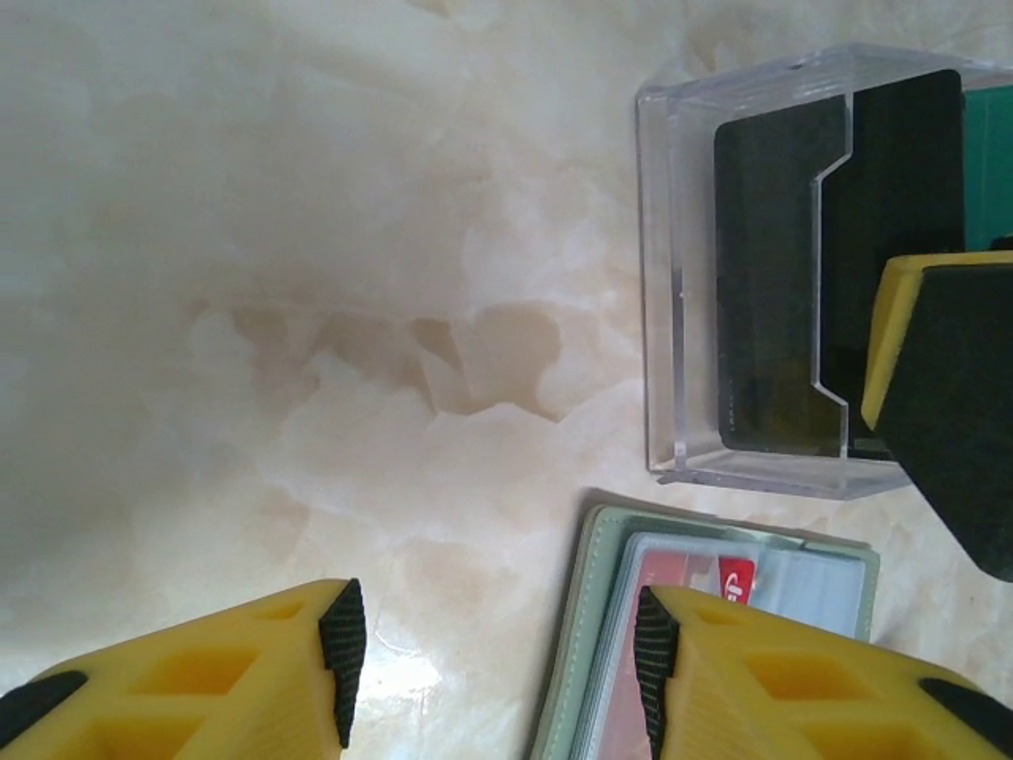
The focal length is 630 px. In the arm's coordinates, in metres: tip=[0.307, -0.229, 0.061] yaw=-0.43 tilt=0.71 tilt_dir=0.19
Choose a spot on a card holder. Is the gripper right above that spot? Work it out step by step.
Card holder: pixel (578, 634)
Where the gripper would land: (373, 532)
Offset right in the picture ≈ 0.055 m
Offset up in the picture ≈ -0.035 m
Picture right, in the arm's axes = (cos(yaw), sin(yaw)) = (cos(-0.43), sin(-0.43)) = (0.909, -0.417)
Picture up, in the arm's axes = (-sin(yaw), cos(yaw)) = (0.417, 0.909)
Move = offset right × picture right + offset up × picture up = 0.055 × (0.909, -0.417) + (-0.035) × (0.417, 0.909) = (0.035, -0.055) m
New position = tip + move = (0.307, -0.229) + (0.035, -0.055) = (0.342, -0.284) m
Distance to move = √(0.035² + (-0.055)²) = 0.065 m
Lined up (within 0.02 m)? 0.065 ≥ 0.02, so no
